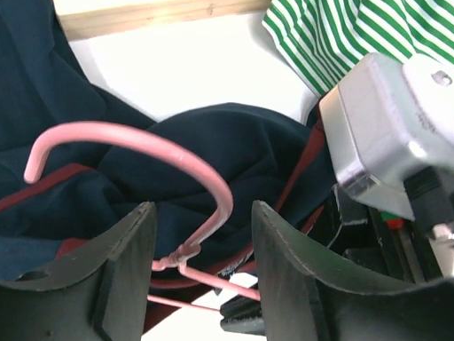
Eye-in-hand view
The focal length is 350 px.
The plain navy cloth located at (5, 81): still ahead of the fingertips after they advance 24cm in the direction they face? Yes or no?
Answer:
no
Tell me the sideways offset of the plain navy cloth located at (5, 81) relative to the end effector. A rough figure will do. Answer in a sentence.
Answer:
Centering the tool tip on the plain navy cloth located at (5, 81) calls for a sideways translation of 0.16m to the left.
